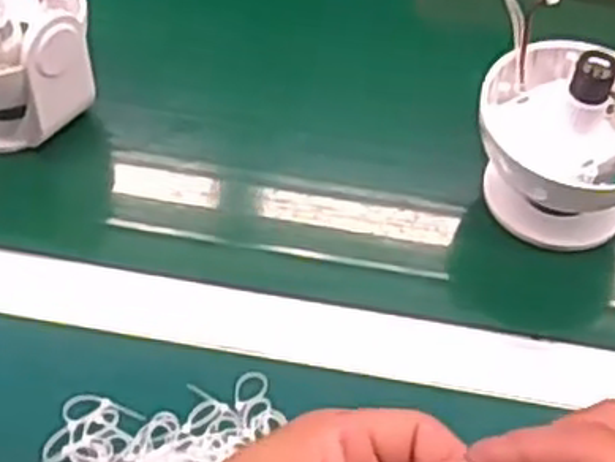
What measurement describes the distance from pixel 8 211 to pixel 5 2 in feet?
0.497

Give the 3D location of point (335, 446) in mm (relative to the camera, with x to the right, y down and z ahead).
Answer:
(11, 82, 383)

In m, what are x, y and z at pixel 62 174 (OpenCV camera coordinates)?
(-0.171, -0.040, 0.714)

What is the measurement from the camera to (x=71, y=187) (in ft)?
2.349

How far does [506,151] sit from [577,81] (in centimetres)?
5.6

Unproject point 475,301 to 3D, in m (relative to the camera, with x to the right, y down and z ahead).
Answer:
(0.116, 0.049, 0.687)

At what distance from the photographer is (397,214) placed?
62.7cm

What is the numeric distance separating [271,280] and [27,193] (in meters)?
0.179

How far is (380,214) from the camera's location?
2.064 feet

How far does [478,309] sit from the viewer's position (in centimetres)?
68.7

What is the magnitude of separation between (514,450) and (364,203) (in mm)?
300

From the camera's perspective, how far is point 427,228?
624 mm

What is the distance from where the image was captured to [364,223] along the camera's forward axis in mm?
623

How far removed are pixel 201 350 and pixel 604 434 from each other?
0.896 feet

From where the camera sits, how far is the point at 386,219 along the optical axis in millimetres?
626

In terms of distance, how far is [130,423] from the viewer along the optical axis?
526 mm

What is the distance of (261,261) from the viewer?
28.00 inches
